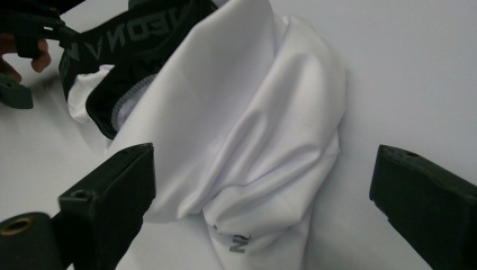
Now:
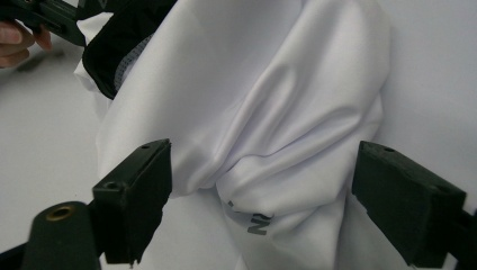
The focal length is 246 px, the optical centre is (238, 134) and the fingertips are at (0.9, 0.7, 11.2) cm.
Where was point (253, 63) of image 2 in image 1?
[233, 108]
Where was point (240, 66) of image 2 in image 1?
[221, 111]
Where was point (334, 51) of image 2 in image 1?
[298, 98]
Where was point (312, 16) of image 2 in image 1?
[280, 69]
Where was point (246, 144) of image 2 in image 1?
[228, 175]
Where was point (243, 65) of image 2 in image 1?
[224, 110]
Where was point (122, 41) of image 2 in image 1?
[119, 86]
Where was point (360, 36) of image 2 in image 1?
[319, 85]
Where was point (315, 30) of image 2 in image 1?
[283, 81]
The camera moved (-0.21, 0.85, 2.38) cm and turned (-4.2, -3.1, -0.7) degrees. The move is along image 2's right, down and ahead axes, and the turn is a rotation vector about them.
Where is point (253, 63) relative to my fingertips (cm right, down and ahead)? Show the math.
Same point in image 1: (233, 108)
Lens distortion: small
Corrected for the turn = (233, 108) rotated by (4.2, 3.1, 0.7) degrees = (247, 90)
Shift in y = 90 − 63 = 27 px
Pixels from centre = 90 − 134 = -44 px
Depth = (focal length × move down − pixels from centre × move ahead) / shift = (246 × 0.85 − (-44) × 2.38) / 27 = (209.1 − (-104.72)) / 27 = 313.82 / 27 = 11.6 cm
Right of the camera = (x − centre x) × depth / focal length = (253 − 238) × 11.6 / 246 = 0.7 cm
Down from the camera = (y − centre y) × depth / focal length = (63 − 134) × 11.6 / 246 = -3.3 cm
Offset = (right, down, depth) − fingertips = (0.7, -3.3, 11.6) − (0.9, 0.7, 11.2) = (-0.2, -4.0, 0.4) cm
Between the fingers? no
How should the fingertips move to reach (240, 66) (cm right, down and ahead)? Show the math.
Same point in image 1: (221, 111)
Lens distortion: small
Corrected for the turn = (221, 111) rotated by (4.2, 3.1, 0.7) degrees = (235, 93)
Shift in y = 93 − 66 = 27 px
Pixels from centre = 93 − 134 = -41 px
Depth = (focal length × move down − pixels from centre × move ahead) / shift = (246 × 0.85 − (-41) × 2.38) / 27 = (209.1 − (-97.58)) / 27 = 306.68 / 27 = 11.4 cm
Right of the camera = (x − centre x) × depth / focal length = (240 − 238) × 11.4 / 246 = 0.1 cm
Down from the camera = (y − centre y) × depth / focal length = (66 − 134) × 11.4 / 246 = -3.2 cm
Offset = (right, down, depth) − fingertips = (0.1, -3.2, 11.4) − (0.9, 0.7, 11.2) = (-0.8, -3.9, 0.2) cm
Between the fingers? no
